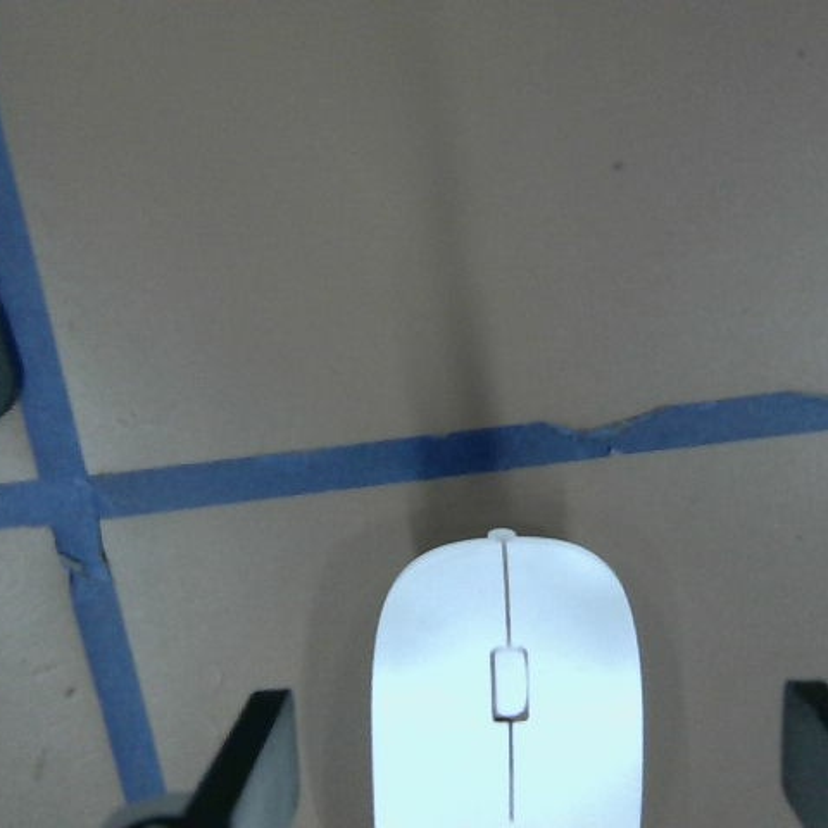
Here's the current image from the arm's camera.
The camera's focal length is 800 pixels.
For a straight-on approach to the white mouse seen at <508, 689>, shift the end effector 5 millimetres left and 1 millimetre up.
